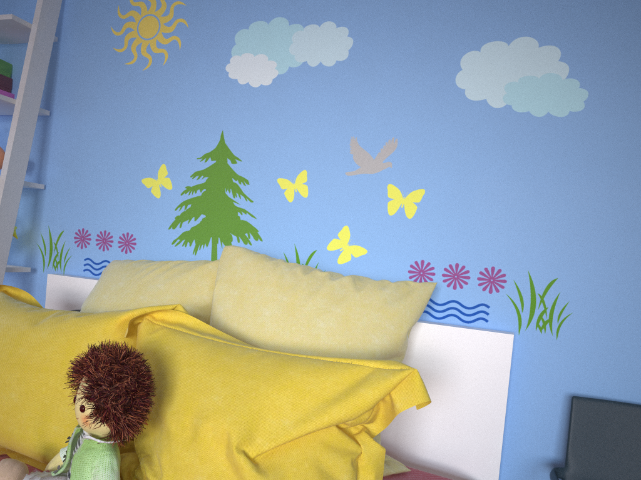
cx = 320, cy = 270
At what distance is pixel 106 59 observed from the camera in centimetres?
195

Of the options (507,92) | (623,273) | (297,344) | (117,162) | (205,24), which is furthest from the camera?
(117,162)

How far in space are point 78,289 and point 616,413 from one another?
1666mm

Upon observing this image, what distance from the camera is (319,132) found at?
1.69m

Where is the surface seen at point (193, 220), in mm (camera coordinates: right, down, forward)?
(-422, -166, 1837)

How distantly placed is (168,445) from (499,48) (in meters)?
1.31

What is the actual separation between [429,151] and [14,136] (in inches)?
54.0

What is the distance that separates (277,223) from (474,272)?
62 centimetres

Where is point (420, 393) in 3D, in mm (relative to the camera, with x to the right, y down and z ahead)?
(183, 224, 1008)

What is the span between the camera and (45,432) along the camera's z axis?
45.0 inches

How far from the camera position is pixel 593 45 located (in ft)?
4.72

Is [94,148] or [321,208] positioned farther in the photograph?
[94,148]

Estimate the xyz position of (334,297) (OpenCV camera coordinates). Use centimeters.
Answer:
(3, 7, 137)

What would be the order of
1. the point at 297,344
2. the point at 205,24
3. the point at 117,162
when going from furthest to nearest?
the point at 117,162, the point at 205,24, the point at 297,344

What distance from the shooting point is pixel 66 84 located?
2010 mm

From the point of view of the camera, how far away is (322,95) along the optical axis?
1.69 meters

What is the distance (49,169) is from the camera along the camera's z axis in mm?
2037

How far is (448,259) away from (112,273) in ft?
3.24

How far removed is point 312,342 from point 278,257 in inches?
19.6

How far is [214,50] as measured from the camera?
1.81m

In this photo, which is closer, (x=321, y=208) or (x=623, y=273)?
(x=623, y=273)

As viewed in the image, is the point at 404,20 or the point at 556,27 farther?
the point at 404,20

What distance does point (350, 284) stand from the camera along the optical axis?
1409 mm
